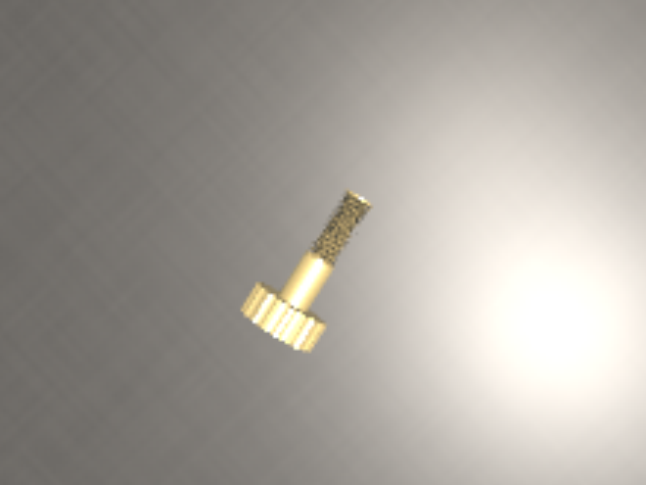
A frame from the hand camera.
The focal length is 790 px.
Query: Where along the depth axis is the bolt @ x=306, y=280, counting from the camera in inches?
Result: 11 inches
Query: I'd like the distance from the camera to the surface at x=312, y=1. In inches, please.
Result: 12 inches
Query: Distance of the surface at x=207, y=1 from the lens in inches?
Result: 12 inches
